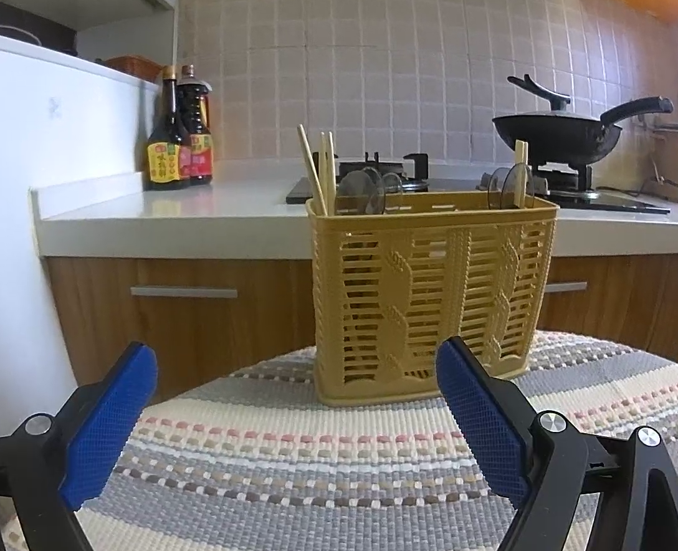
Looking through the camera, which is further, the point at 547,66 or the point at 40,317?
the point at 547,66

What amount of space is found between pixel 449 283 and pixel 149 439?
0.774 ft

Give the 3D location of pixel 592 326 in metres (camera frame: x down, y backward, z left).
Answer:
(0.088, -0.509, -0.404)

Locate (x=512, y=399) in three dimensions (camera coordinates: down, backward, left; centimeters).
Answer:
(3.1, -8.6, -4.4)

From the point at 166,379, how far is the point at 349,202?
39.5cm

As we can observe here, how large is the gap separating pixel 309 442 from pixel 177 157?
65.4 centimetres

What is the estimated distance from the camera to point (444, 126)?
959 mm

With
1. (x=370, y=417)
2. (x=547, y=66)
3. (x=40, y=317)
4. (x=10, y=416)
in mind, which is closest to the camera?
(x=370, y=417)

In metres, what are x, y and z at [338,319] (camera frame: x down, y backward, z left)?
(0.030, -0.258, 0.000)

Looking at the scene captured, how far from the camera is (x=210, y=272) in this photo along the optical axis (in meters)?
0.44

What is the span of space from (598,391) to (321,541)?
0.831ft

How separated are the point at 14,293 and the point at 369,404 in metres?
0.45

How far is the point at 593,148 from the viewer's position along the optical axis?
0.61m

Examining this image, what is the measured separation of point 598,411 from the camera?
0.792ft

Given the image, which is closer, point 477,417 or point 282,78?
point 477,417

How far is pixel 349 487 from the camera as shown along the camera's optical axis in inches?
8.17

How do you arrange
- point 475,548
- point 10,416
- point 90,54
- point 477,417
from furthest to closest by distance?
point 90,54 → point 10,416 → point 475,548 → point 477,417

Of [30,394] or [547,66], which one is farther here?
[547,66]

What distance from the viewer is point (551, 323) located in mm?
499

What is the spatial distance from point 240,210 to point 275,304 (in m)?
0.12

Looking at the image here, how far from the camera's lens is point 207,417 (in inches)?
10.30

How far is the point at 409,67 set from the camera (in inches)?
35.61

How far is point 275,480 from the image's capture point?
8.28 inches
